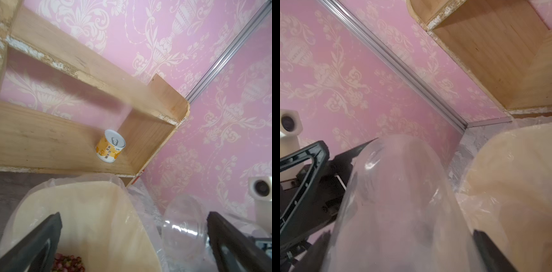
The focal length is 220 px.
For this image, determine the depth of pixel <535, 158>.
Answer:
30.8 centimetres
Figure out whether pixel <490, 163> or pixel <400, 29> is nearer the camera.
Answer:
pixel <490, 163>
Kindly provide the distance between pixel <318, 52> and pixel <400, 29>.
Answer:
29.6 centimetres
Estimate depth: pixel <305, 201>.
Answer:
17.5 centimetres
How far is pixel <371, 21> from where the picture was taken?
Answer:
72.6 centimetres
